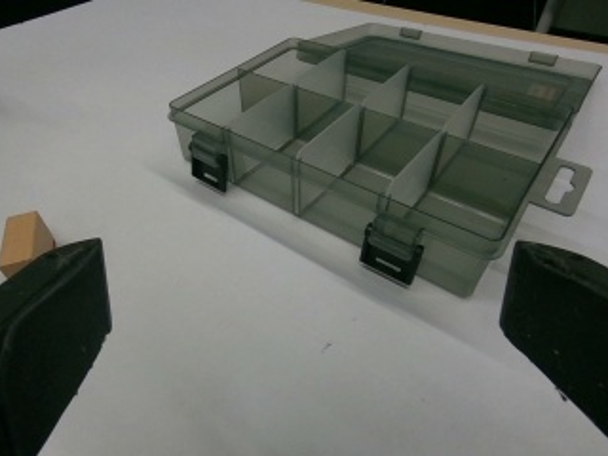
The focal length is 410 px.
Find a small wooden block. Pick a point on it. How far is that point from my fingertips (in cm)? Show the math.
Where the fingertips would meet: at (299, 259), depth ≈ 11.2 cm
Small wooden block: at (29, 242), depth ≈ 19.6 cm
Forward = object depth − fingertip depth = 19.6 − 11.2 = 8.4 cm
Right of the fingertips ≈ -12.2 cm
Down from the fingertips ≈ -0.2 cm
Total distance = √(forward² + right² + down²) = √(8.4² + (-12.2)² + (-0.2)²) = 14.8 cm
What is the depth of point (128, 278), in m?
0.210
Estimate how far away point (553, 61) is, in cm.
33.5
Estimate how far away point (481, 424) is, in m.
0.154
